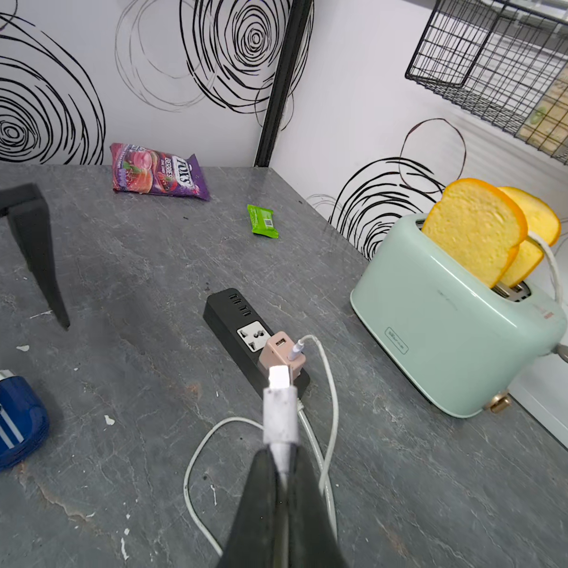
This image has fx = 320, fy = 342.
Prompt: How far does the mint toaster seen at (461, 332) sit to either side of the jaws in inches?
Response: 8.2 inches to the right.

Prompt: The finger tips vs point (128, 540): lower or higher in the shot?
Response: Higher.

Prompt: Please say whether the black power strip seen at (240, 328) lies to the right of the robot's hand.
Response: No.

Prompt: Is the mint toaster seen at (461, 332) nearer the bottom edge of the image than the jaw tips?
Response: No.

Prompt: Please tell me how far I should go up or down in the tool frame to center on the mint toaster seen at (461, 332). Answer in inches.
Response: 4.9 inches down.

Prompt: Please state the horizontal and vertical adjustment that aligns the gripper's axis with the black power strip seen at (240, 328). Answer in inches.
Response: 2.0 inches to the left; 5.1 inches down.

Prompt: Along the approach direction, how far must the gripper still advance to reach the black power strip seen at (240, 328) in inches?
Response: ~10.2 inches.

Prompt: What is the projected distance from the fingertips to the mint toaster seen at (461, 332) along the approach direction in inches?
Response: ~9.7 inches.

